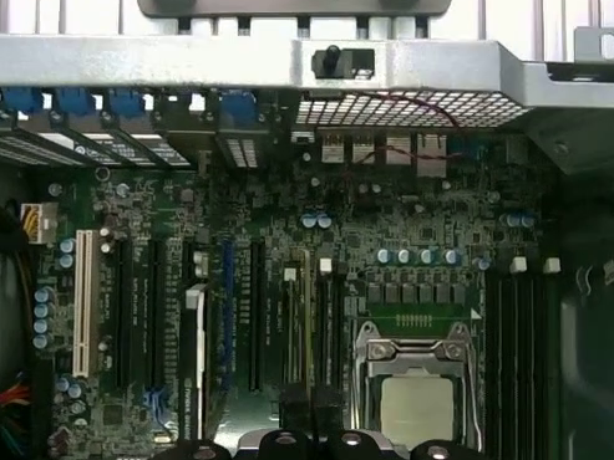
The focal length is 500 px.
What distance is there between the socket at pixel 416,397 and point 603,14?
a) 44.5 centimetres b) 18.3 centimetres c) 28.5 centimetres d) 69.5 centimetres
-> c)
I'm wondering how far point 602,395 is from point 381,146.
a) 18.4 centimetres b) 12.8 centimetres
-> a)
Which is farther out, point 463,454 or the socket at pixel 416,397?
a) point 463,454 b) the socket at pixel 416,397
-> b)
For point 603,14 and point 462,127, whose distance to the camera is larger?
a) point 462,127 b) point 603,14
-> b)
